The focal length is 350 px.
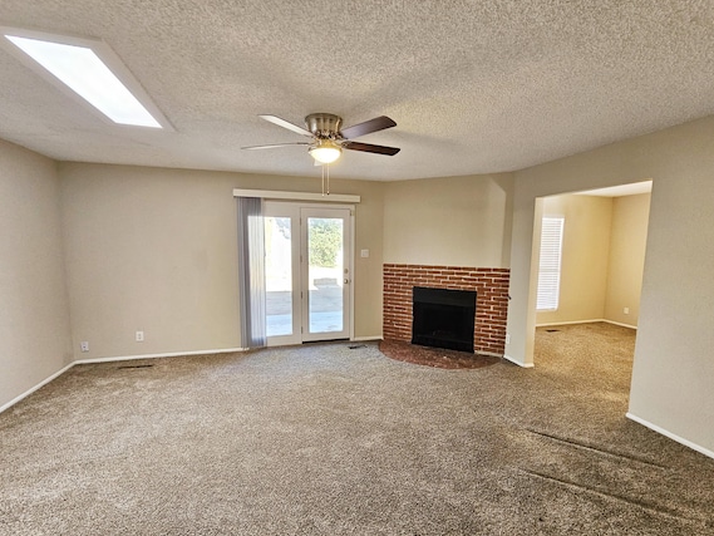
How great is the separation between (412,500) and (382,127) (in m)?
2.22

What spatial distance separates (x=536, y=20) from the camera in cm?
143

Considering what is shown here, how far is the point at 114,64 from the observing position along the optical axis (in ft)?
6.13

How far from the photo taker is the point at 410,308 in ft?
17.1

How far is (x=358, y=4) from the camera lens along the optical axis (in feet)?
4.54

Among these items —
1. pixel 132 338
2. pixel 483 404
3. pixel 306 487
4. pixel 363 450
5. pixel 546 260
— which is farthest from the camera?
pixel 546 260

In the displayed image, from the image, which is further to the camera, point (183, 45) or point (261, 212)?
point (261, 212)

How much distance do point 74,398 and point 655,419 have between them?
17.1 feet

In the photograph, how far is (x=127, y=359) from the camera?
14.7ft

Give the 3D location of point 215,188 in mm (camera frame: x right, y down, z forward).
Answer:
(-1847, -1028, 4645)

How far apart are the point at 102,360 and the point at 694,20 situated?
588 centimetres

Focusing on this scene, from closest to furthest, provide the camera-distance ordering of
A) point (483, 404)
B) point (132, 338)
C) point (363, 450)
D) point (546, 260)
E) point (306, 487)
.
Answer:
1. point (306, 487)
2. point (363, 450)
3. point (483, 404)
4. point (132, 338)
5. point (546, 260)

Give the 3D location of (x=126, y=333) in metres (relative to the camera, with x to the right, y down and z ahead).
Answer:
(-2.90, 0.83, 4.47)

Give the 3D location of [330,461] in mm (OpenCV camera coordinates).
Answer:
(-178, 1346, 2377)

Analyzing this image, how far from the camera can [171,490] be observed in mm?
2129

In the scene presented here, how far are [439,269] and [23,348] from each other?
4.73 m

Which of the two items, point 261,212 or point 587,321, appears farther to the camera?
point 587,321

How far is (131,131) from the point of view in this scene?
3.01 m

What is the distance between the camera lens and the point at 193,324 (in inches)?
184

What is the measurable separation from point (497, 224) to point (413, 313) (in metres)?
1.75

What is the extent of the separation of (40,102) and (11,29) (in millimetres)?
1034

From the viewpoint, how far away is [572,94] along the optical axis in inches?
82.7

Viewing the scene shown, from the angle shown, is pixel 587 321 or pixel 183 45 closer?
pixel 183 45
